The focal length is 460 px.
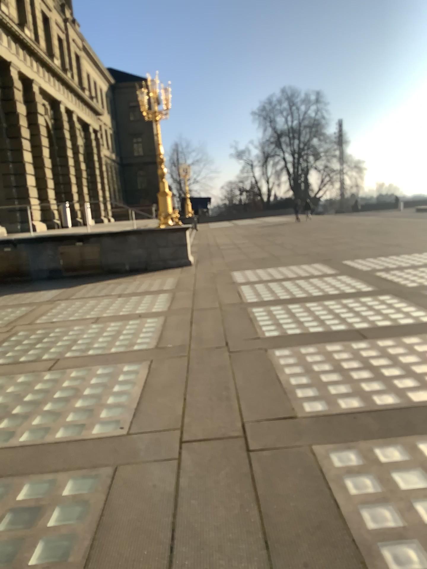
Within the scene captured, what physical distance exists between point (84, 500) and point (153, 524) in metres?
0.48

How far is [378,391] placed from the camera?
3.63 metres

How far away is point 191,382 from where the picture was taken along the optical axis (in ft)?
13.9

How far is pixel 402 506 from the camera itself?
2.30m

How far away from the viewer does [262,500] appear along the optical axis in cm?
245

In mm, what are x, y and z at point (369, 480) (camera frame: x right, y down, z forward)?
(851, 1097, 2523)

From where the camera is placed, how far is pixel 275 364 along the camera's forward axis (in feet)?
14.6

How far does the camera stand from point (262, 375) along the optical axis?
422cm

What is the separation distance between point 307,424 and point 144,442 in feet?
3.69

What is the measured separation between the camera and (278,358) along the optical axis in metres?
4.62

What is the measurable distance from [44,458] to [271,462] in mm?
1482

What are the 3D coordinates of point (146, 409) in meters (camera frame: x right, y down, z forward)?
(-0.53, 1.05, 3.74)

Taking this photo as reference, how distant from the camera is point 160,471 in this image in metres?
2.80

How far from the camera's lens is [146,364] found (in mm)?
4816

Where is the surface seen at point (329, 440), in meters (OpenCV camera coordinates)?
(0.75, 1.04, 2.99)

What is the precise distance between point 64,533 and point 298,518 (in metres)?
1.17
